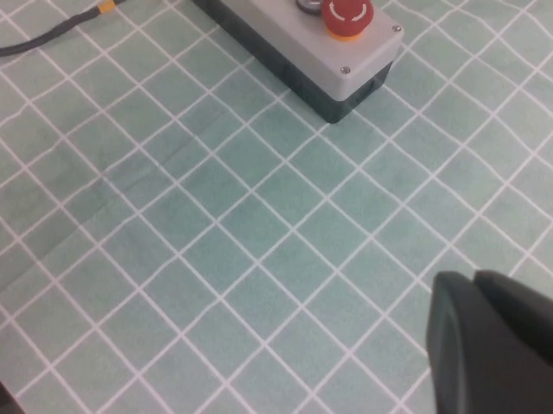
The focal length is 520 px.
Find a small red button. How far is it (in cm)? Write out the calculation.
Position in the image: (346, 17)
Edges: (323, 20), (371, 20)
Apparent size = 371 - 323 = 48 px
Real size ≈ 3.7 cm
Distance from the camera = focal length * real size / apparent size = 520 * 3.7 / 48 = 40.1 cm
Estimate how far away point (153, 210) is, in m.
0.416
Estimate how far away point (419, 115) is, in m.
0.454
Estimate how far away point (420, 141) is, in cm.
44.5
